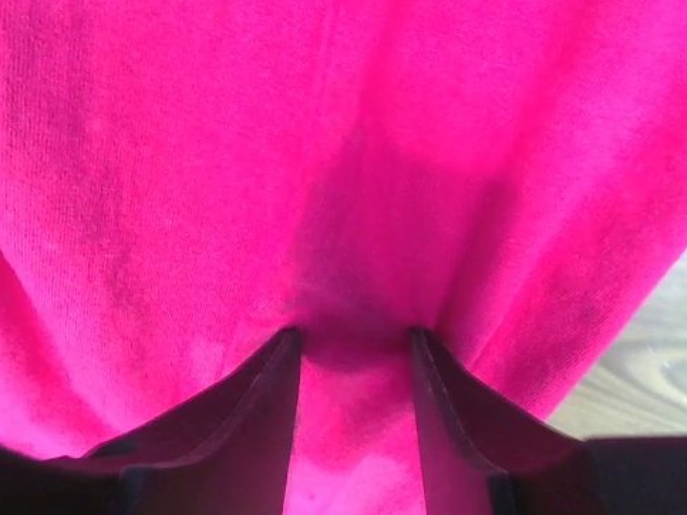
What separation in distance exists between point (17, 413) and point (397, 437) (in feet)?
0.36

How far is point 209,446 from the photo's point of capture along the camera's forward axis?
7.6cm

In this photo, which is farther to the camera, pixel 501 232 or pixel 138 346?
pixel 138 346

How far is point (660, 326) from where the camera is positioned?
0.14m

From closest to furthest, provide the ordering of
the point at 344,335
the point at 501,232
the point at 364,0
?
the point at 364,0
the point at 501,232
the point at 344,335

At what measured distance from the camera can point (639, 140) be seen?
0.11 metres

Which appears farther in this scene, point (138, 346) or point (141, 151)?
point (138, 346)

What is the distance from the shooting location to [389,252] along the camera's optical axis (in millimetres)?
128

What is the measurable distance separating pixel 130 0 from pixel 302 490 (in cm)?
14.6

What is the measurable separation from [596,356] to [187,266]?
0.10 m

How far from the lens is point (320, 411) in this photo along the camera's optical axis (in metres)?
0.16

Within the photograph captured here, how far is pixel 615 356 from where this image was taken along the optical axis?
0.14m

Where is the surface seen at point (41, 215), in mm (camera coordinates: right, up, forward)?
(-67, 9, 128)

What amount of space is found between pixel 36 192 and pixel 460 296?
9.8cm

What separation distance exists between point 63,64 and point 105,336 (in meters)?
0.07

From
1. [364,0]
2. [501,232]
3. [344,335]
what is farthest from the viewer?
[344,335]

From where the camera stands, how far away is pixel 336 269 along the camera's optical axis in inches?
5.14

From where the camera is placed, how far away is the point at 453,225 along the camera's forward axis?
4.87 inches

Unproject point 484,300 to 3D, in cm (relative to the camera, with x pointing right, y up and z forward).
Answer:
(3.4, -1.0, 13.1)

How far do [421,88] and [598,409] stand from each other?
0.11 metres

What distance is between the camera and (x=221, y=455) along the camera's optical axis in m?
0.08

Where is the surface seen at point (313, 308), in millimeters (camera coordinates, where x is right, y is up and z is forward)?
(-7, -13, 138)

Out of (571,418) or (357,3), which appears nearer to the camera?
(357,3)
